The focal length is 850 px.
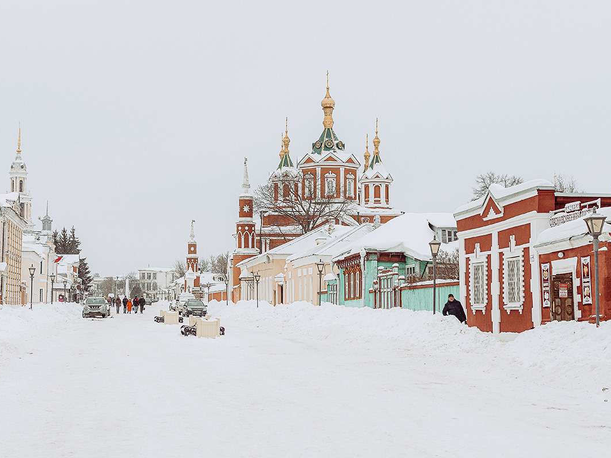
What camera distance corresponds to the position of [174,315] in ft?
136

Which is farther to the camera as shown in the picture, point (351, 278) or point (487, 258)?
point (351, 278)

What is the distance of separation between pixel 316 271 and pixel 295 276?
7704 mm

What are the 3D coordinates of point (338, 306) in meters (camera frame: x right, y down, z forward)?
(1.62, 3.82, 42.30)

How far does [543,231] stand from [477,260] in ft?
17.4

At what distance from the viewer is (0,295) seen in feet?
181

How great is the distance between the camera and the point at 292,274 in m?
66.8

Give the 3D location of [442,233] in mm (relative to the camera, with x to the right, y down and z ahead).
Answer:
(7833, 245, 48592)

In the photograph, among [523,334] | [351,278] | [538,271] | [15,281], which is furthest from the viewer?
[15,281]

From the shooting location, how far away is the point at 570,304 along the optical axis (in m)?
22.5

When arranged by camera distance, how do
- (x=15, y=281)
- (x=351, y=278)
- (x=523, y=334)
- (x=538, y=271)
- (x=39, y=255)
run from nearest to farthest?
(x=523, y=334) → (x=538, y=271) → (x=351, y=278) → (x=15, y=281) → (x=39, y=255)

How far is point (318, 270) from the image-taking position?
51.3 metres

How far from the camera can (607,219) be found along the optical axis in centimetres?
2028

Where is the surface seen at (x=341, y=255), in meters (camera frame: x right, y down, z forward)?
(2.19, 1.58, 51.83)

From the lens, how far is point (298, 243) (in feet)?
241

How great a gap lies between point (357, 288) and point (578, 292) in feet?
83.4

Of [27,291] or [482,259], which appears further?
[27,291]

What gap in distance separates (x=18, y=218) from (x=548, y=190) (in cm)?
4676

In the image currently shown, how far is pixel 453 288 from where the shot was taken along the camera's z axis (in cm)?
3227

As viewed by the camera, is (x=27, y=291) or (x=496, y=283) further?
(x=27, y=291)

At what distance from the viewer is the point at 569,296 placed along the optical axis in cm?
2250

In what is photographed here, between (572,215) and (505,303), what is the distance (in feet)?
14.9

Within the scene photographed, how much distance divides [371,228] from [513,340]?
40.3m
